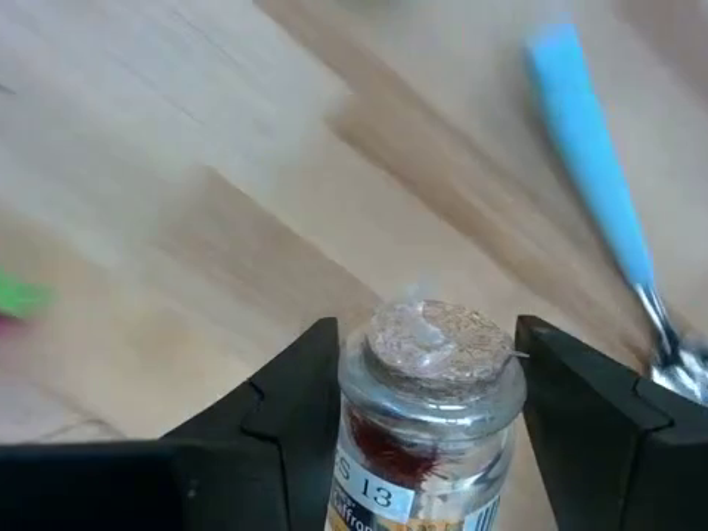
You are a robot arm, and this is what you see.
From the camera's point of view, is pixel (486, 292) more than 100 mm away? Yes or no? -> yes
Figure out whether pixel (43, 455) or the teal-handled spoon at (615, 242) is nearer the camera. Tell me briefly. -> Of the teal-handled spoon at (615, 242) and pixel (43, 455), the lower depth value goes to pixel (43, 455).
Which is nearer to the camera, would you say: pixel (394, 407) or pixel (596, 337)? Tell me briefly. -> In the comparison between pixel (394, 407) and pixel (596, 337), the closer to the camera is pixel (394, 407).
